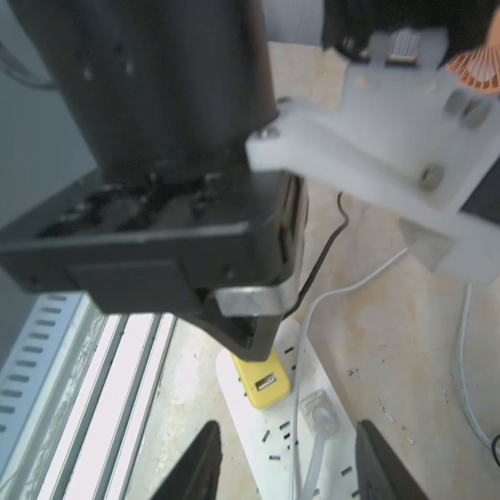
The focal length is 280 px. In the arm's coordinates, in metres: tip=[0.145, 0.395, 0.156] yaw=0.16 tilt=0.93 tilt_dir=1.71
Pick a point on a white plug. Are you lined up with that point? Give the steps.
White plug: at (321, 409)
Going straight down, the gripper lands at: (287, 417)
Offset right in the picture ≈ 0.027 m
Offset up in the picture ≈ 0.005 m
Picture right, in the arm's axes = (cos(yaw), sin(yaw)) = (cos(0.16), sin(0.16)) = (0.987, 0.159)
Picture up, in the arm's axes = (-sin(yaw), cos(yaw)) = (-0.159, 0.987)
Move = offset right × picture right + offset up × picture up = 0.027 × (0.987, 0.159) + 0.005 × (-0.159, 0.987) = (0.026, 0.009) m
New position = tip + move = (0.145, 0.395) + (0.026, 0.009) = (0.171, 0.404) m
Distance to move = √(0.026² + 0.009²) = 0.028 m
Lined up (within 0.02 m)? 0.028 ≥ 0.02, so no
